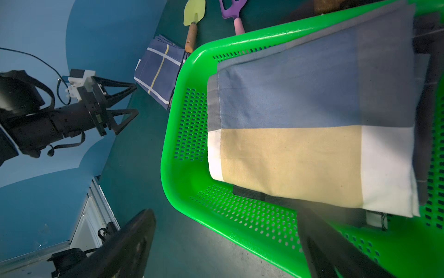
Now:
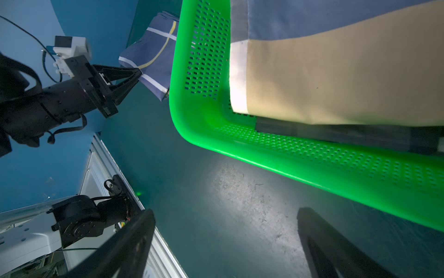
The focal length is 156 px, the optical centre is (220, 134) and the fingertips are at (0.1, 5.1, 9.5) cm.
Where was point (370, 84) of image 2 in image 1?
[307, 172]
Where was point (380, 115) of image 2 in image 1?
[317, 196]
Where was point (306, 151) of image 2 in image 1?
[269, 221]
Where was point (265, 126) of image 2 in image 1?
[240, 191]
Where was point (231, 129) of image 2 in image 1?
[212, 192]
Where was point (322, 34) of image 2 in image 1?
[273, 129]
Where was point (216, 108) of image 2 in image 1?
[202, 168]
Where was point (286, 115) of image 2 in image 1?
[253, 187]
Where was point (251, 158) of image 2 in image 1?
[222, 230]
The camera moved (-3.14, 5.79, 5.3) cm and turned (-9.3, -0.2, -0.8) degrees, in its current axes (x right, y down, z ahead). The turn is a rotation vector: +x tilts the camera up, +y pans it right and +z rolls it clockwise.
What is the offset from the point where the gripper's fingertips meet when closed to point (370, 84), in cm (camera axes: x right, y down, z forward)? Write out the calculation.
Match in image 1: (307, 172)
Lens distortion: small
Without the rotation = (307, 172) rotated by (9.3, 0.2, 0.8) degrees = (305, 147)
Disparity in x = 305 − 370 = -65 px
Pixels from centre = 305 − 220 = 85 px
Depth = (focal length × move right − pixels from centre × move ahead) / disparity = (156 × (-3.14) − 85 × 5.3) / (-65) = (-489.84 − 450.5) / (-65) = -940.34 / (-65) = 14.5 cm
Right of the camera ≈ 13.9 cm
Down from the camera ≈ -4.3 cm
From the fingertips = (right, down, depth) − fingertips = (13.9, -4.3, 14.5) − (0.1, 5.1, 9.5) = (13.8, -9.4, 5.0) cm
Between the fingers? no
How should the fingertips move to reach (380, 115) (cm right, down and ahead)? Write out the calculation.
Match in image 1: (317, 196)
Lens distortion: small
Without the rotation = (317, 196) rotated by (9.3, 0.2, 0.8) degrees = (312, 170)
Disparity in x = 312 − 380 = -68 px
Pixels from centre = 312 − 220 = 92 px
Depth = (focal length × move right − pixels from centre × move ahead) / disparity = (156 × (-3.14) − 92 × 5.3) / (-68) = (-489.84 − 487.6) / (-68) = -977.44 / (-68) = 14.4 cm
Right of the camera ≈ 14.8 cm
Down from the camera ≈ -1.6 cm
From the fingertips = (right, down, depth) − fingertips = (14.8, -1.6, 14.4) − (0.1, 5.1, 9.5) = (14.7, -6.7, 4.9) cm
Between the fingers? no
